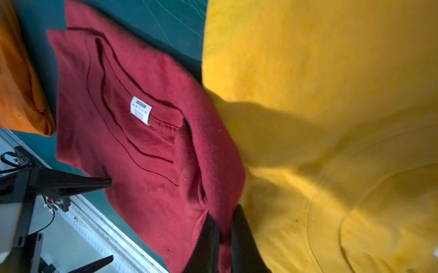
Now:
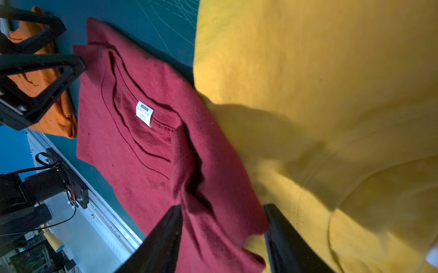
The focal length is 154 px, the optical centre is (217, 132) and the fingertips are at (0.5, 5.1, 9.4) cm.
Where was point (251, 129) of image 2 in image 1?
[264, 129]
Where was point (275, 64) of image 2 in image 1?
[298, 62]
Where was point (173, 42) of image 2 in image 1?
[174, 31]
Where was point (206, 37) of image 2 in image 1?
[219, 28]
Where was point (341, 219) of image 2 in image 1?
[355, 219]
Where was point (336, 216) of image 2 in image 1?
[350, 215]
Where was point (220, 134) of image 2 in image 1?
[228, 139]
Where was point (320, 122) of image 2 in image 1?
[339, 123]
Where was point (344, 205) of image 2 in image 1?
[361, 205]
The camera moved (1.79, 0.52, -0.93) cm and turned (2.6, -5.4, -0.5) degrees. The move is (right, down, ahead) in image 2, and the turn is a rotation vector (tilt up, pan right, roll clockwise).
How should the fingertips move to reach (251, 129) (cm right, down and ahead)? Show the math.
Match in image 1: (264, 129)
Lens distortion: small
With the camera's turn undone = (264, 129) rotated by (-2.6, 5.4, 0.5) degrees = (280, 137)
Parallax in x = 280 - 251 = 29 px
Pixels from centre = 280 - 217 = 63 px
Depth = (focal length * move right - pixels from centre * move ahead) / parallax = (154 * 1.79 - 63 * (-0.93)) / 29 = (275.66 - (-58.59)) / 29 = 334.25 / 29 = 11.5 cm
Right of the camera = (x - centre x) * depth / focal length = (251 - 217) * 11.5 / 154 = 2.5 cm
Down from the camera = (y - centre y) * depth / focal length = (129 - 132) * 11.5 / 154 = -0.2 cm
From the fingertips = (right, down, depth) - fingertips = (2.5, -0.2, 11.5) - (0.5, 5.1, 9.4) = (2.0, -5.3, 2.1) cm
Would the fingertips close on that exact spot? no
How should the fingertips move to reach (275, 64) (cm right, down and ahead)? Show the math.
Match in image 1: (298, 62)
Lens distortion: small
With the camera's turn undone = (298, 62) rotated by (-2.6, 5.4, 0.5) degrees = (316, 67)
Parallax in x = 316 - 275 = 41 px
Pixels from centre = 316 - 217 = 99 px
Depth = (focal length * move right - pixels from centre * move ahead) / parallax = (154 * 1.79 - 99 * (-0.93)) / 41 = (275.66 - (-92.07)) / 41 = 367.73 / 41 = 9.0 cm
Right of the camera ≈ 3.4 cm
Down from the camera ≈ -3.7 cm
From the fingertips = (right, down, depth) - fingertips = (3.4, -3.7, 9.0) - (0.5, 5.1, 9.4) = (2.9, -8.8, -0.4) cm
Would the fingertips close on that exact spot? no
